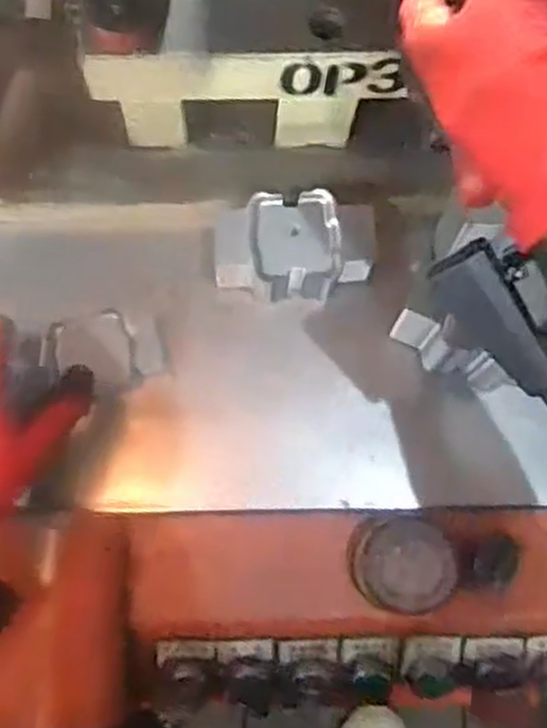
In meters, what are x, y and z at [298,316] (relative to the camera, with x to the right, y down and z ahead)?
(0.017, -0.032, 0.565)

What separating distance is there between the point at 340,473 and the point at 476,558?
10.1 cm

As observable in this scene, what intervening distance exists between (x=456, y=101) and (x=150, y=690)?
16.25 inches

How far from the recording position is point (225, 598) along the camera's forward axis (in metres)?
0.549

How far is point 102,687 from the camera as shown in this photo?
51.1 centimetres

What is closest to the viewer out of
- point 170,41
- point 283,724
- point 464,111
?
point 464,111

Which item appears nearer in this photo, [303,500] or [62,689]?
[62,689]

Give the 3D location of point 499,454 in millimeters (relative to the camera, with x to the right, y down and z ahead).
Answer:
(148, 59, 563)

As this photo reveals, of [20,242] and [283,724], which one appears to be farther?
[283,724]

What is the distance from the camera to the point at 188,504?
0.549 meters

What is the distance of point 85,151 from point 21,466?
9.06 inches

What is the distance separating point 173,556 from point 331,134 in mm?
293

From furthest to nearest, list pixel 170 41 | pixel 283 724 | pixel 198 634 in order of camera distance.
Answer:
pixel 283 724
pixel 198 634
pixel 170 41

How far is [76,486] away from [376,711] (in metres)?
0.863

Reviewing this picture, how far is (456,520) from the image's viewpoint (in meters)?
0.583

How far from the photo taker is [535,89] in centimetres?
32.0

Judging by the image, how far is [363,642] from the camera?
55.1 cm

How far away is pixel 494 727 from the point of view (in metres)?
1.308

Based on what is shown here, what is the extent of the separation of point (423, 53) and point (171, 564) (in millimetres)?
350

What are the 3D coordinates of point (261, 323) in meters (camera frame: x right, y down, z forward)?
(-0.008, -0.027, 0.565)

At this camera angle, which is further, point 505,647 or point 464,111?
point 505,647

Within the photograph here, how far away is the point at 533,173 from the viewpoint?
0.322 meters

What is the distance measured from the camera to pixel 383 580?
1.709 ft
